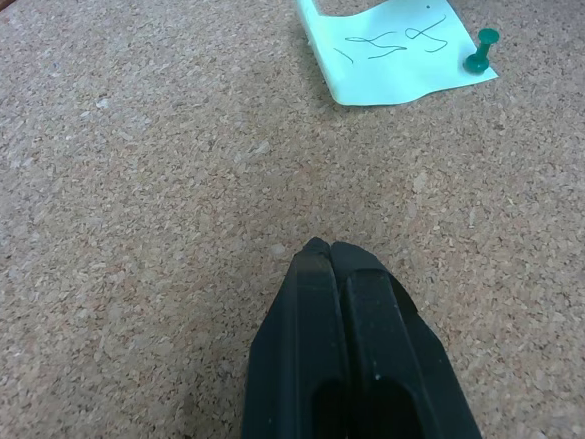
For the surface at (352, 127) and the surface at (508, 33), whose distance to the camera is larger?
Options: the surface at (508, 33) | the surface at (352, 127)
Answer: the surface at (508, 33)
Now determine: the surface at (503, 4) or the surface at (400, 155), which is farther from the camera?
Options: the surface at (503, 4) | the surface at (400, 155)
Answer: the surface at (503, 4)
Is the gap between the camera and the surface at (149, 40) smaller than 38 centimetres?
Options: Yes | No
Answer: Yes
